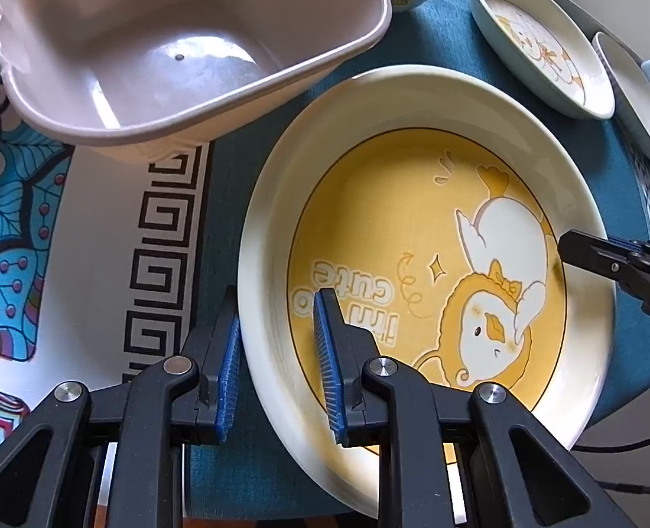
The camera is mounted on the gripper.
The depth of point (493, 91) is 15 centimeters.
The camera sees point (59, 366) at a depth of 11 centimeters.
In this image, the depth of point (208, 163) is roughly 14 centimeters.
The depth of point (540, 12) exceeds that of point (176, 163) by 11 centimeters.
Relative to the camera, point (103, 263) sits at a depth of 12 centimeters.
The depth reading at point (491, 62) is 21 centimeters.
